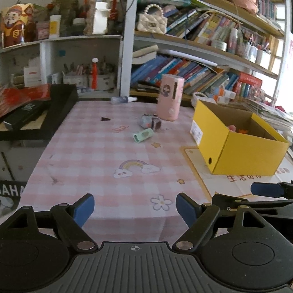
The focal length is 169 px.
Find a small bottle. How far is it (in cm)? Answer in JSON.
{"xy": [123, 99], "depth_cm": 70.0}
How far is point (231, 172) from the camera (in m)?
0.379
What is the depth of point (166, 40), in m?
0.650
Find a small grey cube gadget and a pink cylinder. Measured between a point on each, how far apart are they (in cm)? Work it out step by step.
Small grey cube gadget: at (150, 121), depth ≈ 51.6 cm
Pink cylinder: at (170, 98), depth ≈ 56.4 cm
Gap in the image plane ≈ 12.3 cm
Depth gap = 56.4 - 51.6 = 4.8 cm
Straight-line distance = sqrt(gap in the image plane^2 + depth gap^2) = sqrt(12.3^2 + 4.8^2) = 13.2 cm
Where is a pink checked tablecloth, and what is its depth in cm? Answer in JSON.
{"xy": [99, 162], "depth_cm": 38.0}
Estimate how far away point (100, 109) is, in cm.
64.2
